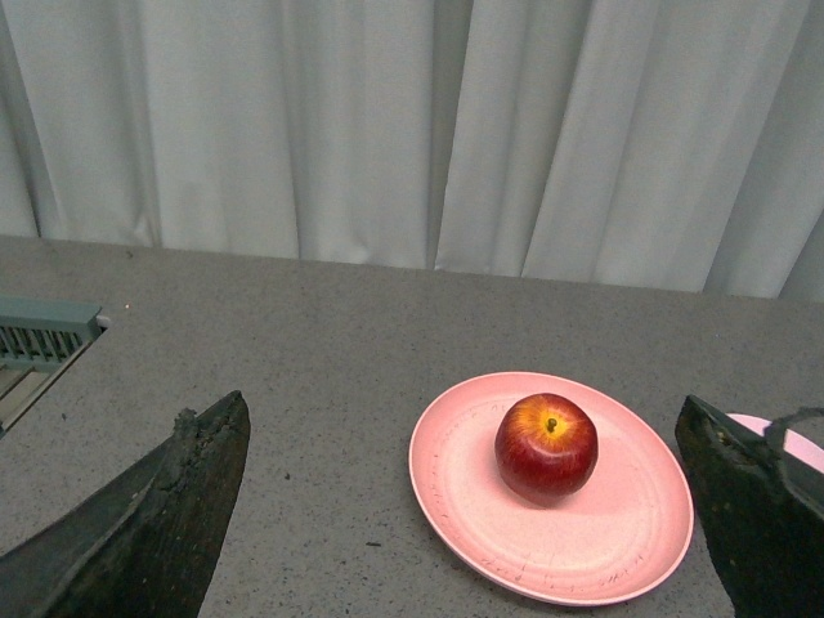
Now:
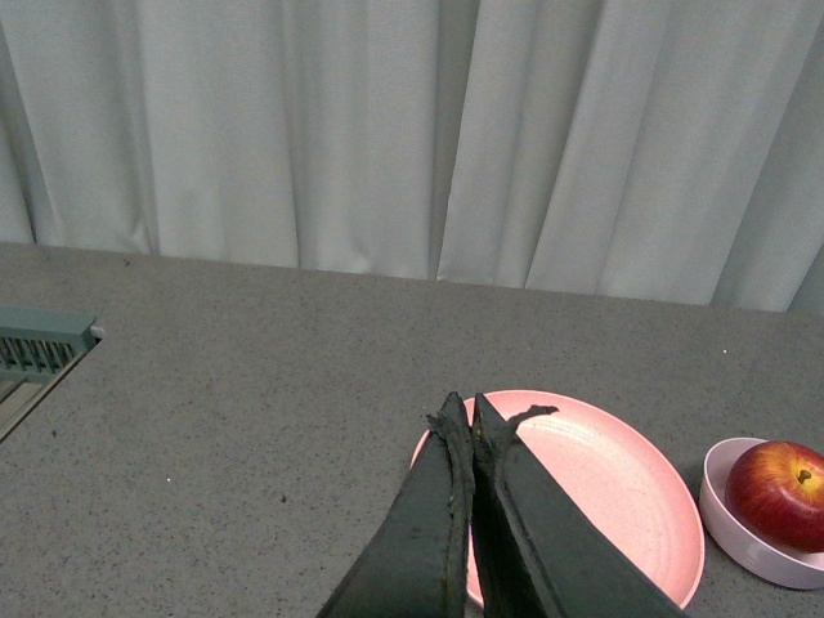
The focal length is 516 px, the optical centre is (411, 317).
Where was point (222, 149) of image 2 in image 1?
[223, 142]
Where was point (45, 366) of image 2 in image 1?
[52, 355]
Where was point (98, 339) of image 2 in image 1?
[103, 328]
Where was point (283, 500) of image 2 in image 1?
[287, 477]
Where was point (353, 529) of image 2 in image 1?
[355, 504]
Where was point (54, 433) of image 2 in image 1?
[64, 416]
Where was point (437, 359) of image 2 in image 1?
[435, 345]
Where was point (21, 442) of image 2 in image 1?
[32, 425]
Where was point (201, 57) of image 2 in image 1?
[202, 51]
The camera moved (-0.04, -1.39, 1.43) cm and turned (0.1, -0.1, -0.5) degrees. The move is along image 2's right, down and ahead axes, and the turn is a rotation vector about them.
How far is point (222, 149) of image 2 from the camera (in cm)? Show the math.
In image 1: (223, 142)
Lens distortion: small
With the camera's turn undone = (223, 142) rotated by (-0.1, 0.1, 0.5) degrees = (226, 141)
Disparity in y = 141 - 149 = -8 px, too small to triangulate
Depth by eye ≈ 66.0 cm
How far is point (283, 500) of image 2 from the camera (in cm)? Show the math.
In image 1: (287, 477)
Lens distortion: small
With the camera's turn undone = (287, 477) rotated by (-0.1, 0.1, 0.5) degrees = (286, 477)
Disparity in y = 477 - 500 = -23 px
Pixels from centre = 477 - 317 = 160 px
Depth = (focal length * move down - pixels from centre * move ahead) / disparity = (516 * (-1.39) - 160 * 1.43) / (-23) = (-717.24 - 228.8) / (-23) = -946.04 / (-23) = 41.1 cm
